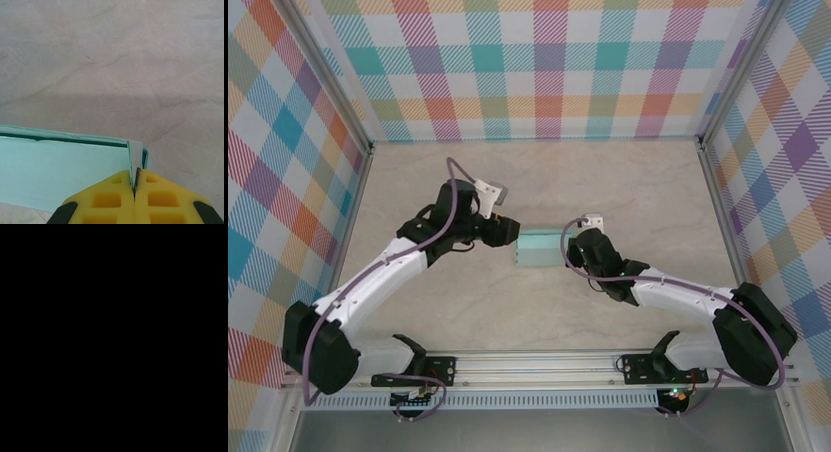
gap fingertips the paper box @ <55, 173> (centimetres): 4
